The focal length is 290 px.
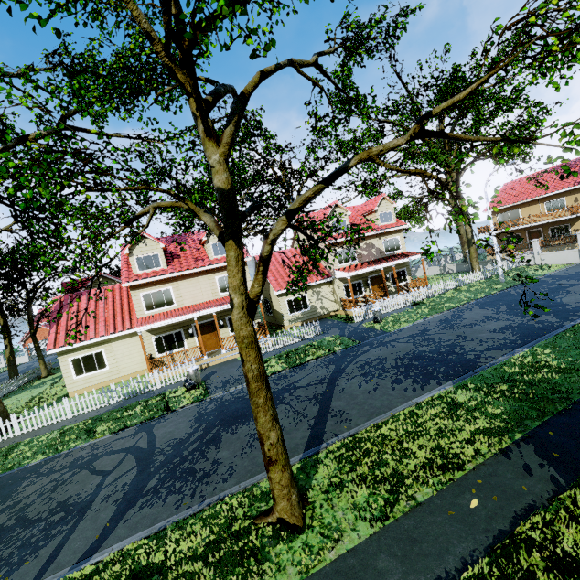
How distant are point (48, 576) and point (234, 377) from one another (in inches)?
386

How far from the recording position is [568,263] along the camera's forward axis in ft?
82.8

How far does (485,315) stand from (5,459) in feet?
76.8

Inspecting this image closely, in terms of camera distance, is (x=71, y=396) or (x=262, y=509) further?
(x=71, y=396)

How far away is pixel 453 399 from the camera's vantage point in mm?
8673

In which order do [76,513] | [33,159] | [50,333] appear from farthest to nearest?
[50,333] → [76,513] → [33,159]

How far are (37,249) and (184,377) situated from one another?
1509 cm

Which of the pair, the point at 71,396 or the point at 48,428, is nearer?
the point at 48,428

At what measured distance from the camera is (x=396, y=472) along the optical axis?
20.6ft

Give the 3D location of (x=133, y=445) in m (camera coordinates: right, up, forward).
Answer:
(-5.69, -5.65, 10.60)

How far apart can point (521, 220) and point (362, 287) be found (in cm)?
2670

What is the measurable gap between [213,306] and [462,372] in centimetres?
1422

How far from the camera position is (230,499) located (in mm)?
6798

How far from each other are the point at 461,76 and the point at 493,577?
98.7 ft

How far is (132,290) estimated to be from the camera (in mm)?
19167

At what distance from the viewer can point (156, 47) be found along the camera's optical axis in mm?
5512

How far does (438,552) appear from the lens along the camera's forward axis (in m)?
4.49

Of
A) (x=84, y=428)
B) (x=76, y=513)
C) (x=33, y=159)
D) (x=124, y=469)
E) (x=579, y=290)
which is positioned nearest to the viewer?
(x=33, y=159)

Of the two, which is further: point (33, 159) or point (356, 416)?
point (356, 416)

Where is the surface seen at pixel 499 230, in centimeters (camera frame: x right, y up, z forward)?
(2616, 737, 3667)

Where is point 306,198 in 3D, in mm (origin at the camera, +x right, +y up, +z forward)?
(293, 1586, 5110)

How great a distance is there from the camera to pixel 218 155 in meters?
5.27

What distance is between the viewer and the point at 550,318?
13388 mm
